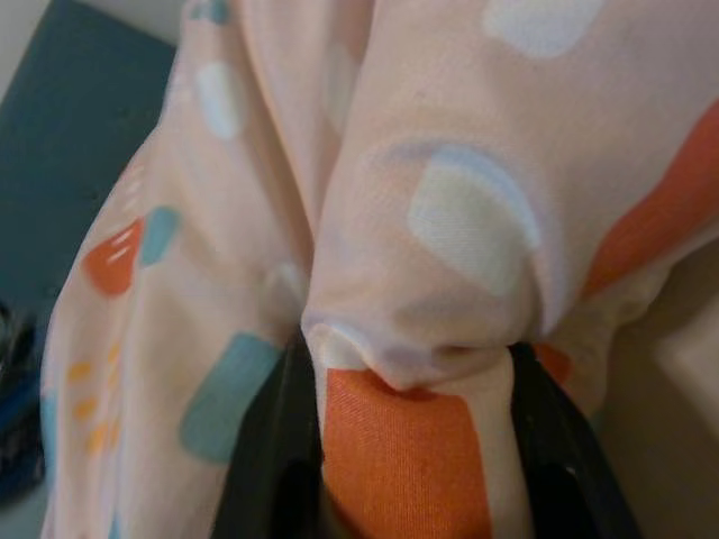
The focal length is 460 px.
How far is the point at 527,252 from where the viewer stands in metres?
0.063

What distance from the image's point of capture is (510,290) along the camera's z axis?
0.213ft

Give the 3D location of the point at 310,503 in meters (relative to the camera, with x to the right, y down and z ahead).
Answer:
(-0.007, 0.036, 0.068)

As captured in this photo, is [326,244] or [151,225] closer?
[326,244]

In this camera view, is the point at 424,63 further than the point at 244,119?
No

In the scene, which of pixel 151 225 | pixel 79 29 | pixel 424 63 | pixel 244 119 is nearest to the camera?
pixel 424 63

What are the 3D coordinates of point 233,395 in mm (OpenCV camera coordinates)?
(-24, 26, 87)

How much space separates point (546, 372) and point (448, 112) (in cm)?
4.5

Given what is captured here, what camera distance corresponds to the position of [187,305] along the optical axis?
9.7 cm

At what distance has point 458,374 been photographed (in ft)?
0.223

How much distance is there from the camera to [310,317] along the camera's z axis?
0.073 metres

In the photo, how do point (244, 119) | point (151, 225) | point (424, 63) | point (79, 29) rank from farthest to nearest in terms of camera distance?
1. point (79, 29)
2. point (151, 225)
3. point (244, 119)
4. point (424, 63)

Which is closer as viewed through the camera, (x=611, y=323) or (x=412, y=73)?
(x=412, y=73)

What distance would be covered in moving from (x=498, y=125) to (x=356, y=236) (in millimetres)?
25

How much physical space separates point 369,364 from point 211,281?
0.044 m

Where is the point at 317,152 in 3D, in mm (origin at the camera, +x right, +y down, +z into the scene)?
(-8, -21, 87)

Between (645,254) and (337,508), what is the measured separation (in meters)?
0.060

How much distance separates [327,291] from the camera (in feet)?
0.236

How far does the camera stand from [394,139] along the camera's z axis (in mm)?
63

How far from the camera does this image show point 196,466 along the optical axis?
0.264ft

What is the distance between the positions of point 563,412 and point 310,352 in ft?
0.137

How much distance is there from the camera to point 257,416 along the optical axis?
0.074 m
